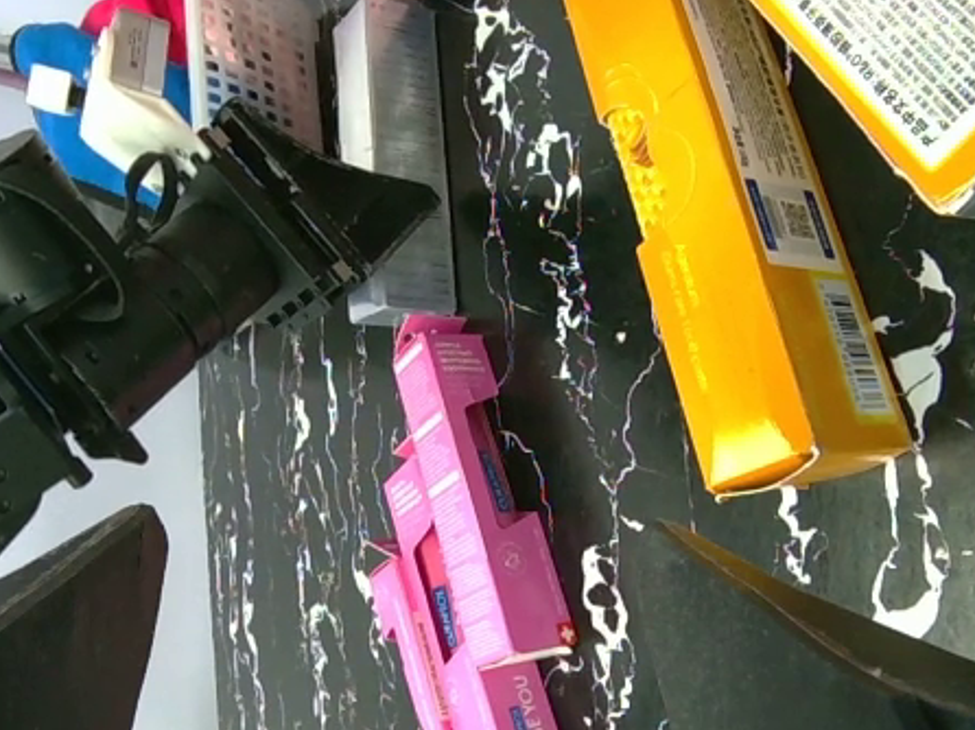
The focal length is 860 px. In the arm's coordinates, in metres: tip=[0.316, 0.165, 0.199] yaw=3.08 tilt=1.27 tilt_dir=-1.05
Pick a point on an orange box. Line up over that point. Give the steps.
Orange box: at (777, 366)
Spot straight below the gripper: (962, 510)
Error right in the picture ~ -0.022 m
Error up in the picture ~ 0.041 m
Picture right, in the arm's axes = (cos(yaw), sin(yaw)) = (cos(3.08), sin(3.08)) = (-0.998, 0.062)
Picture up, in the arm's axes = (-sin(yaw), cos(yaw)) = (-0.062, -0.998)
Move = error right * picture right + error up * picture up = -0.022 * (-0.998, 0.062) + 0.041 * (-0.062, -0.998) = (0.019, -0.042) m
New position = tip + move = (0.316, 0.165) + (0.019, -0.042) = (0.335, 0.123) m
Length of the move = sqrt(0.019**2 + (-0.042)**2) = 0.046 m
Lined up already (within 0.02 m)? 0.046 >= 0.02, so no
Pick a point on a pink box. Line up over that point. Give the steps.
Pink box: at (510, 604)
Spot straight below the gripper: (962, 510)
Error right in the picture ~ -0.170 m
Error up in the picture ~ -0.045 m
Picture right, in the arm's axes = (cos(yaw), sin(yaw)) = (cos(3.08), sin(3.08)) = (-0.998, 0.062)
Picture up, in the arm's axes = (-sin(yaw), cos(yaw)) = (-0.062, -0.998)
Move = error right * picture right + error up * picture up = -0.170 * (-0.998, 0.062) + (-0.045) * (-0.062, -0.998) = (0.172, 0.034) m
New position = tip + move = (0.316, 0.165) + (0.172, 0.034) = (0.488, 0.199) m
Length of the move = sqrt(0.172**2 + 0.034**2) = 0.175 m
Lined up already (within 0.02 m)? 0.175 >= 0.02, so no
